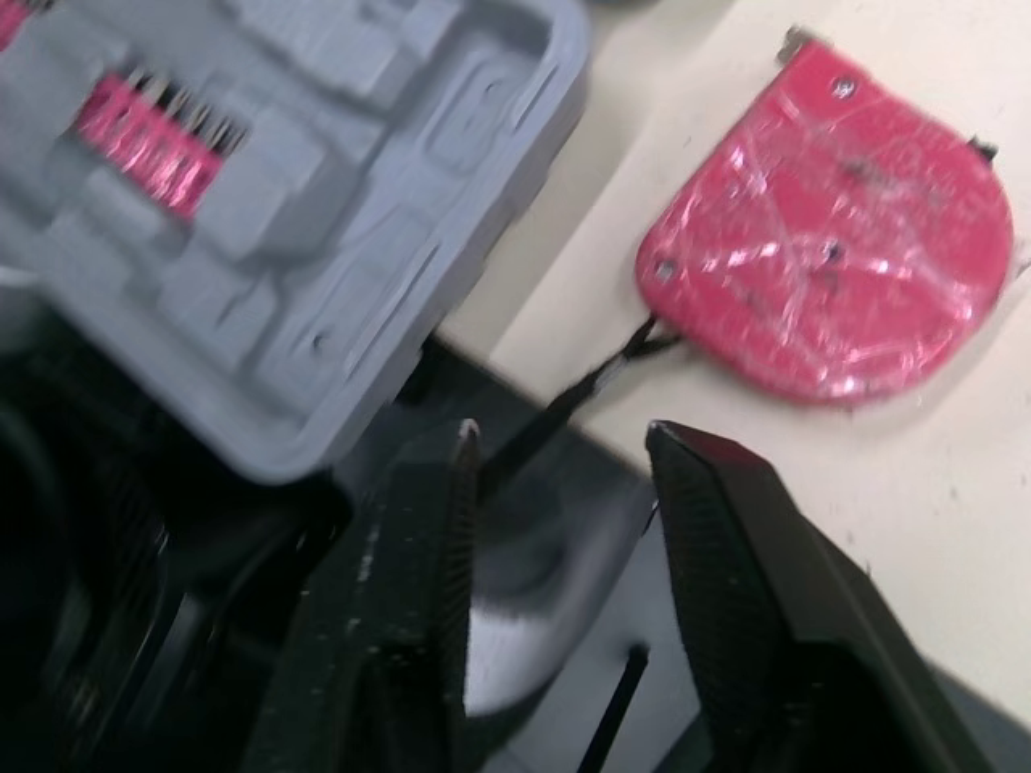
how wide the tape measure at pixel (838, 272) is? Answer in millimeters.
60 mm
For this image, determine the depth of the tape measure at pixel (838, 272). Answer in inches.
4.7 in
